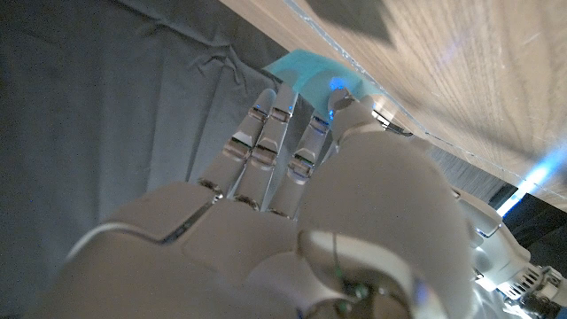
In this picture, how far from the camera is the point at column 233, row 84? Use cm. 44.7 cm.
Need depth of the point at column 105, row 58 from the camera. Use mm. 334 mm.
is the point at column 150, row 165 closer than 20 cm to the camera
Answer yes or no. No.
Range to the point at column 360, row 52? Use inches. 8.2 in.
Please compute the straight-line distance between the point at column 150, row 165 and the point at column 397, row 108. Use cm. 54.9 cm.
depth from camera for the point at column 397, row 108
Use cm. 39.3 cm.
